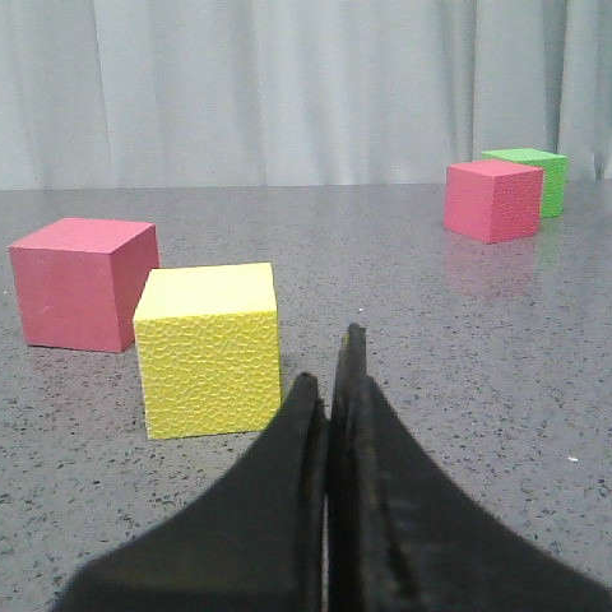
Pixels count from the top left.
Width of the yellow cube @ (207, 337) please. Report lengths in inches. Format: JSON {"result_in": 2.3}
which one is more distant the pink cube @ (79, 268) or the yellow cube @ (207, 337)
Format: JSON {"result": "pink cube"}
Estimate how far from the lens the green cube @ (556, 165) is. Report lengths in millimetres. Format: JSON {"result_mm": 612}
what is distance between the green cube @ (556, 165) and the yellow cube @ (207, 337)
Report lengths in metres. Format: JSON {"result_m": 0.458}
